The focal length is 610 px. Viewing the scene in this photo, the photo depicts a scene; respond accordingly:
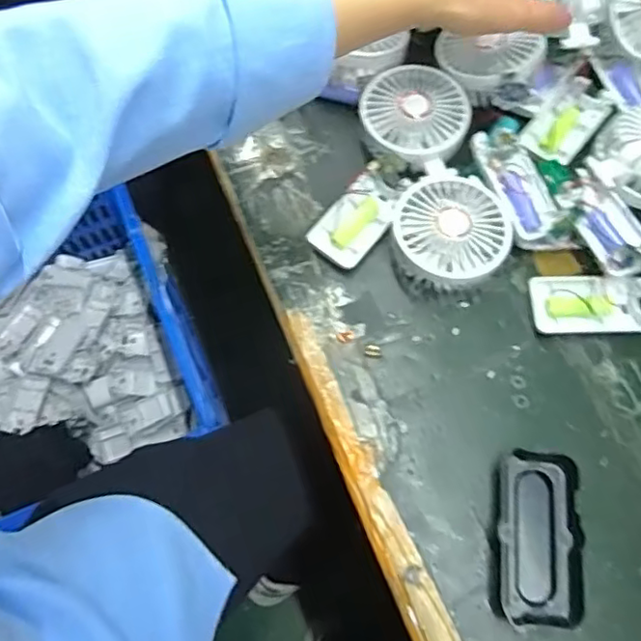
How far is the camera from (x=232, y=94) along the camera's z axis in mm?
333

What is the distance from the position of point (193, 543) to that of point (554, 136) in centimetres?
46.4

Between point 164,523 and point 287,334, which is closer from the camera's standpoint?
point 287,334

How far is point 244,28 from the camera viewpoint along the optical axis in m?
0.320

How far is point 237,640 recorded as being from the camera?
1041mm

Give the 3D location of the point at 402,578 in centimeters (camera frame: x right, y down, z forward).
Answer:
(5.4, 17.1, 41.2)

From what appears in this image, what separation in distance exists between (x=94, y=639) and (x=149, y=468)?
0.520ft

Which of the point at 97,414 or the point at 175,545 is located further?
the point at 97,414

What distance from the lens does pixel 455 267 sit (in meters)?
0.445

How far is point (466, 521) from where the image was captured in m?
0.421

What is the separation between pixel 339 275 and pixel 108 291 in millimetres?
620

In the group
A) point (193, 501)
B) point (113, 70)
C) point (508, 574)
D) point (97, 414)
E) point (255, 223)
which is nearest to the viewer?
point (113, 70)

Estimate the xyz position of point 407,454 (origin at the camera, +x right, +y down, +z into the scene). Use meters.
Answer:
(0.062, 0.094, 0.437)

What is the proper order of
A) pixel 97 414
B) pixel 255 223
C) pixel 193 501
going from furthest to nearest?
pixel 97 414 → pixel 193 501 → pixel 255 223

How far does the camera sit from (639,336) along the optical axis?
1.506ft

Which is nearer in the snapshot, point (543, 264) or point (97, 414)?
point (543, 264)

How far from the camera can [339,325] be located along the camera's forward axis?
470 mm

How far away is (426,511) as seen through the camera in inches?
16.67

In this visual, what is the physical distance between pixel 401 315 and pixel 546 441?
138mm

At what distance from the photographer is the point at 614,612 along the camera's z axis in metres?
0.401

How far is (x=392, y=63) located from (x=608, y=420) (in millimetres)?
328

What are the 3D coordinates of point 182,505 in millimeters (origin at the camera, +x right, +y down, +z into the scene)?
(-131, 176, 595)

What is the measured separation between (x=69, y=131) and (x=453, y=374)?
0.303 meters
